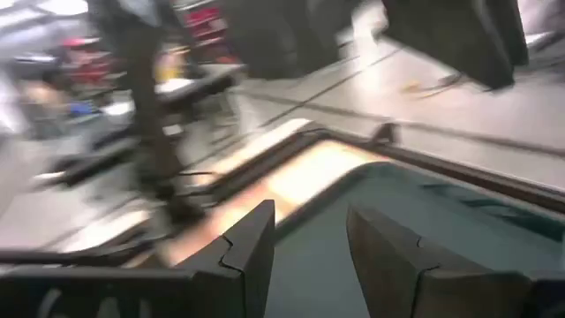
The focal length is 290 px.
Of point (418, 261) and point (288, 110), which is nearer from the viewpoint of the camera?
point (418, 261)

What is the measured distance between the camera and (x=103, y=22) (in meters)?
0.30

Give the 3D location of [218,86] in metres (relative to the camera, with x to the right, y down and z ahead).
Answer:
(-0.261, -0.303, 1.174)

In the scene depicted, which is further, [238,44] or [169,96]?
[238,44]

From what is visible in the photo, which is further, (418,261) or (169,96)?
(169,96)

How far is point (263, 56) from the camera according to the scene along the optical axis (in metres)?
4.11

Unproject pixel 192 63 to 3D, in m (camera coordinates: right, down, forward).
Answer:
(-0.406, -0.435, 1.287)

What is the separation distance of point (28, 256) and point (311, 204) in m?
0.44

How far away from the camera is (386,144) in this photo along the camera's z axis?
1.857 ft

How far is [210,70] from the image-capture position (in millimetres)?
1220

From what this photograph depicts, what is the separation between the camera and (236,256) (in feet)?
0.21

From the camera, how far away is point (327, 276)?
1.206 ft

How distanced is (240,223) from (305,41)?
419.4cm

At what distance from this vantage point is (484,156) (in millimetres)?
1813

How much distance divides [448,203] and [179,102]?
0.97 meters

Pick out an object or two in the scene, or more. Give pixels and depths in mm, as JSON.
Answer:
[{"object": "tray", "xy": [415, 212], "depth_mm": 416}]

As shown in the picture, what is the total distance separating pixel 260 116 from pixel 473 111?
2187mm

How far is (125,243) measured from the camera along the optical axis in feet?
1.75
